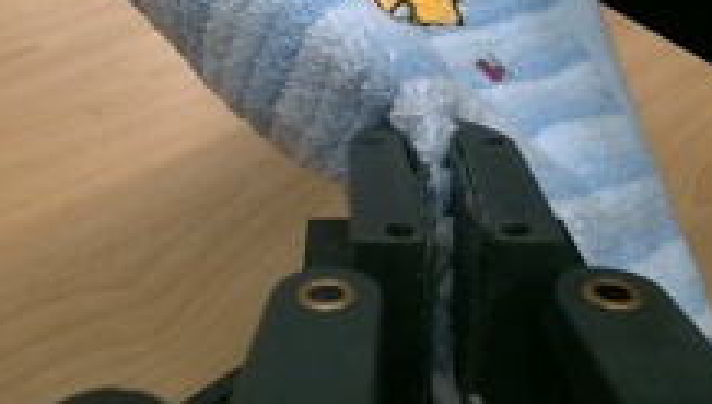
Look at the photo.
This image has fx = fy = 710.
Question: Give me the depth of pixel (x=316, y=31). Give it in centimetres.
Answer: 12.0 centimetres

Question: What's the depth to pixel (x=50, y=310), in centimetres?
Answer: 25.9 centimetres

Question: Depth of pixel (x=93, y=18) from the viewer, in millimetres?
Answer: 381 millimetres

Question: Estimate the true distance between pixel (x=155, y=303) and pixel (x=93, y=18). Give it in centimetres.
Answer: 19.3 centimetres

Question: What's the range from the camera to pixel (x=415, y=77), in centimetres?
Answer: 11.9 centimetres

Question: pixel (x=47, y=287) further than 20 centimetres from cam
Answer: Yep

